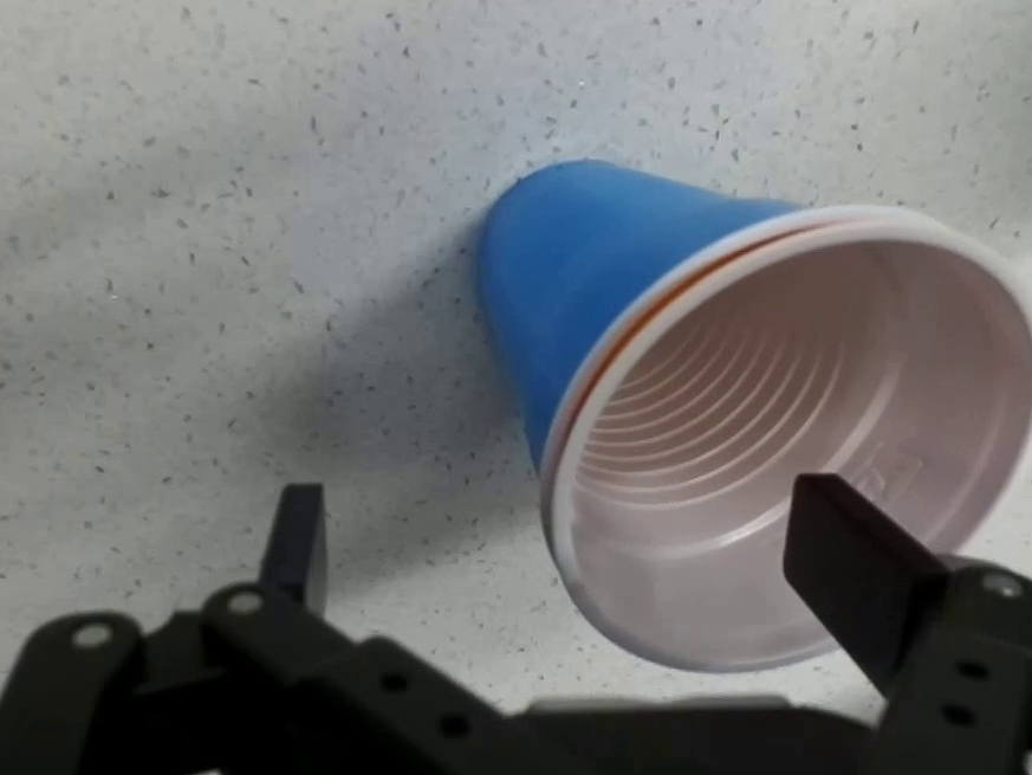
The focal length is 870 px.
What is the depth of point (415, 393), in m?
0.274
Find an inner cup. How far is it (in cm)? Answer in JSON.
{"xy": [842, 359], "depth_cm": 19.4}
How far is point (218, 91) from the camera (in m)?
0.219
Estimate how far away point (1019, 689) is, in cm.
8.9
